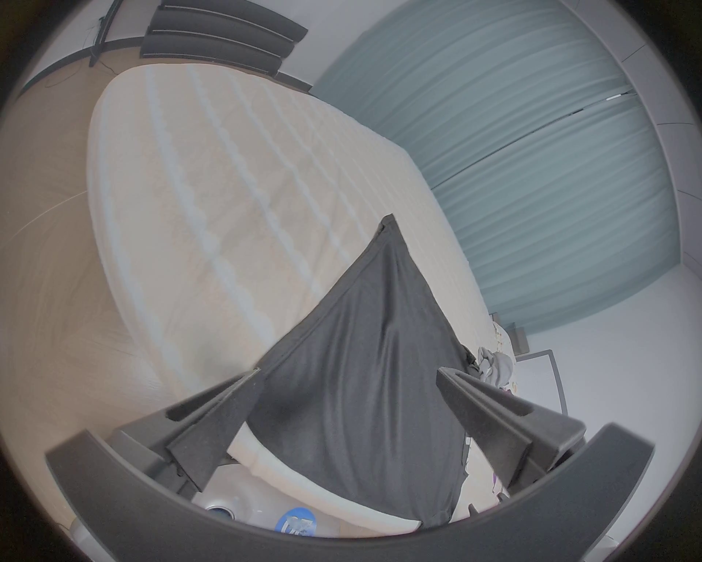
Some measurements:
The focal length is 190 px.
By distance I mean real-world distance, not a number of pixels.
Distance of pixel (253, 320) relative to pixel (223, 284)?
About 4.0 cm.
What's the camera depth reading for pixel (389, 307)?
About 28.7 cm.
Need the farther of pixel (223, 284) and pixel (369, 440) from the camera.
Pixel (369, 440).
Distance from pixel (369, 440) to pixel (389, 307)?
About 18.4 cm.
Camera-wise, pixel (432, 422) or pixel (457, 150), which is closer?
Pixel (432, 422).
